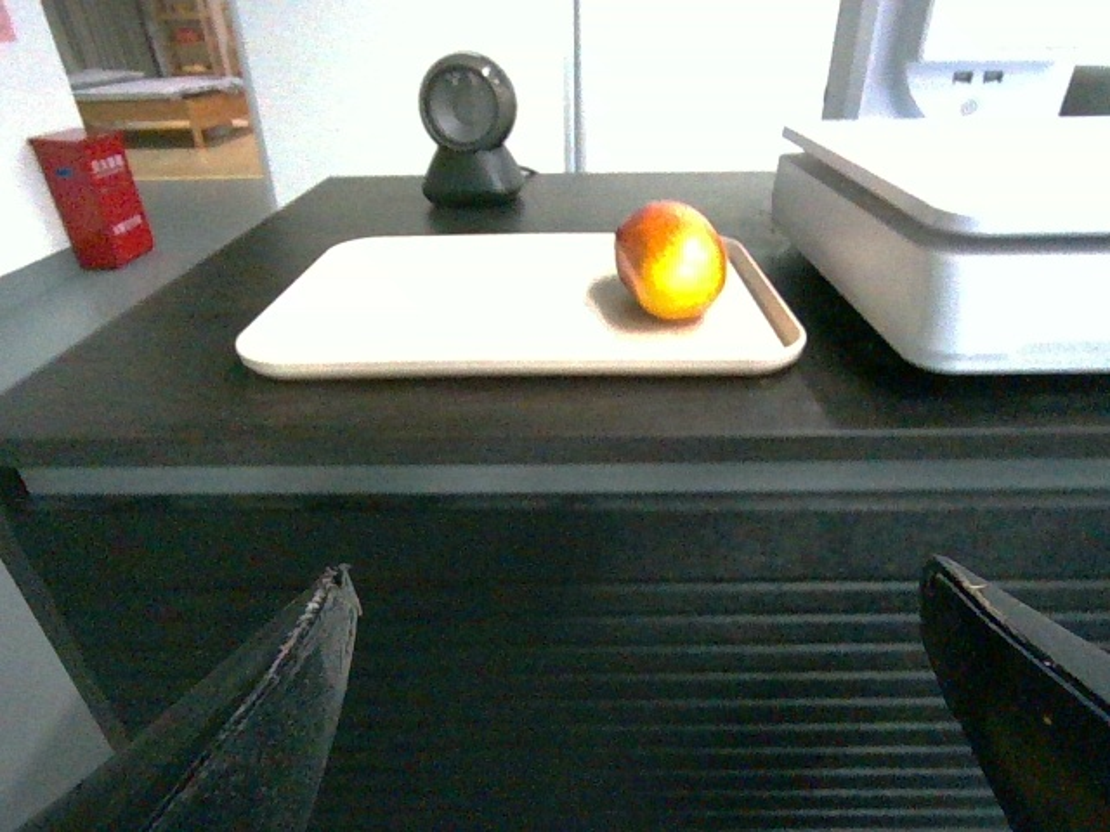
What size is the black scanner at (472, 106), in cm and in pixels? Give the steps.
Actual size: about 13.8 cm
Edge pixels: (469, 52), (478, 204)
Apparent size = sqrt((478 - 469)^2 + (204 - 52)^2) = 152 px
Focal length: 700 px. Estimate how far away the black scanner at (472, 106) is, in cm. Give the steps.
Depth = focal length * actual size / apparent size = 700 * 13.8 / 152 = 63.6 cm
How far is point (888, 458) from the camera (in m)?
0.311
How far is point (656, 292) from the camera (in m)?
0.387
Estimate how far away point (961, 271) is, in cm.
29.8
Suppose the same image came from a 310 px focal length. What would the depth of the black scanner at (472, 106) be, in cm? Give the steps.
Depth = focal length * actual size / apparent size = 310 * 13.8 / 152 = 28.1 cm
